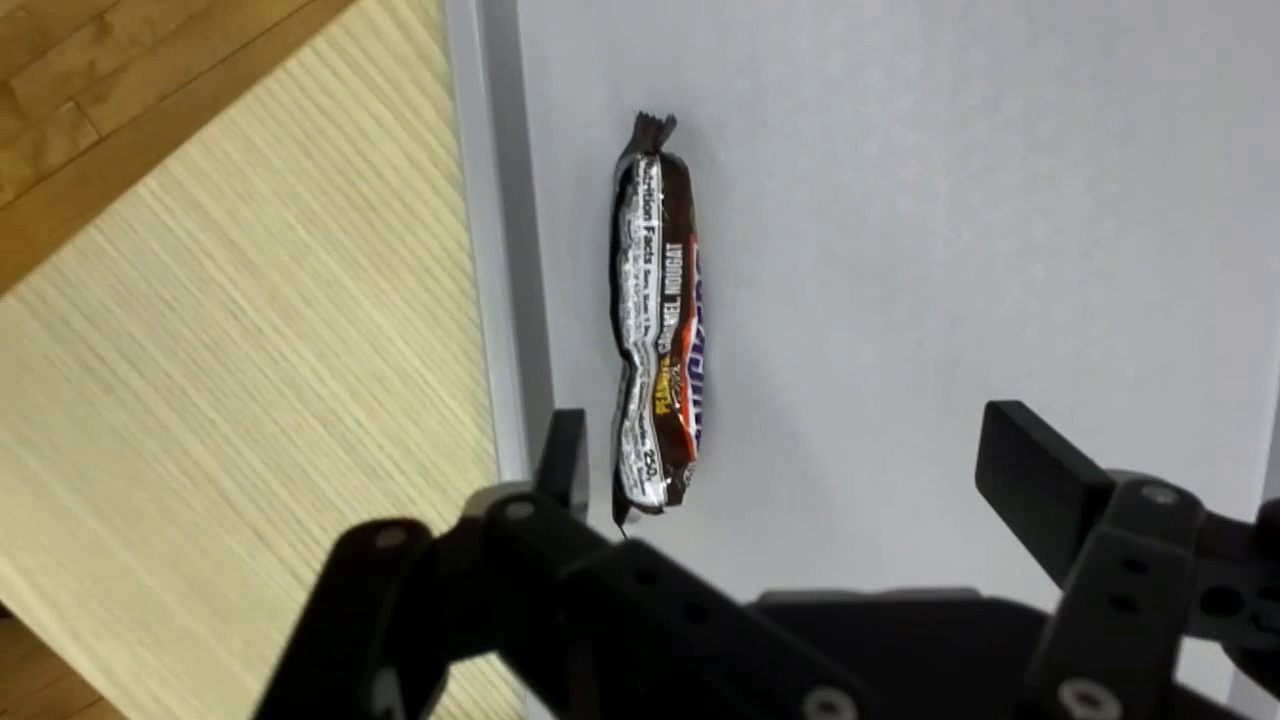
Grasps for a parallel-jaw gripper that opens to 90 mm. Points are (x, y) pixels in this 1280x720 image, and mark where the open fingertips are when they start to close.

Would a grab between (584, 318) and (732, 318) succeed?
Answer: Yes

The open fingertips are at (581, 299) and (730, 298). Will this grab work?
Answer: Yes

